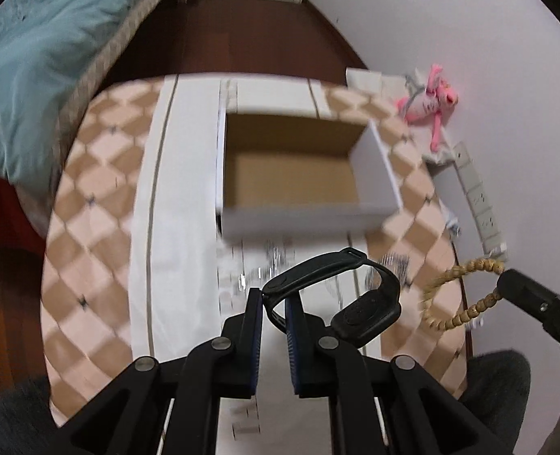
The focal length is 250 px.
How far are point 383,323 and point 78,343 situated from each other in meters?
0.29

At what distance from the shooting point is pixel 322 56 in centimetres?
121.1

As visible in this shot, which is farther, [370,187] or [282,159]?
[282,159]

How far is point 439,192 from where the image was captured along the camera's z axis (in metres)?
0.83

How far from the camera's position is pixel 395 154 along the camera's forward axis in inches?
14.22

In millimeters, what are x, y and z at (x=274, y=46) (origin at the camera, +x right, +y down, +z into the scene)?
(-22, -1052, 1165)

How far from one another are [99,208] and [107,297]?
0.11 metres

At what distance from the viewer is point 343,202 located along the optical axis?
303mm

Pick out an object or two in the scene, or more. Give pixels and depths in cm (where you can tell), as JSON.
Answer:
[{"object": "open white cardboard box", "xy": [311, 218], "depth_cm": 23.2}, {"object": "black wristband watch", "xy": [367, 311], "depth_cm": 12.6}, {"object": "table", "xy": [100, 214], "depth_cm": 23.7}, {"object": "pink plush toy", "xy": [432, 100], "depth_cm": 68.1}, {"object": "teal blanket", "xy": [26, 68]}]

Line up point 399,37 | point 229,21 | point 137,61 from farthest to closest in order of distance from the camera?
point 229,21
point 137,61
point 399,37

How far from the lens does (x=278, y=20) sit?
1336 mm

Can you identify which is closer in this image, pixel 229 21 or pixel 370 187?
pixel 370 187

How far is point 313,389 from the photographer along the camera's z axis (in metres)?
0.07

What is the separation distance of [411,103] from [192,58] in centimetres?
104.7

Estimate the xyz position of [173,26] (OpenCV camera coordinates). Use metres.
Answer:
(-0.691, -1.339, 1.132)

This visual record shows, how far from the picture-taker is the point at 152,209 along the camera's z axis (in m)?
0.25

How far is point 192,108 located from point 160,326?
292 millimetres

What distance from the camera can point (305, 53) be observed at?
1190mm
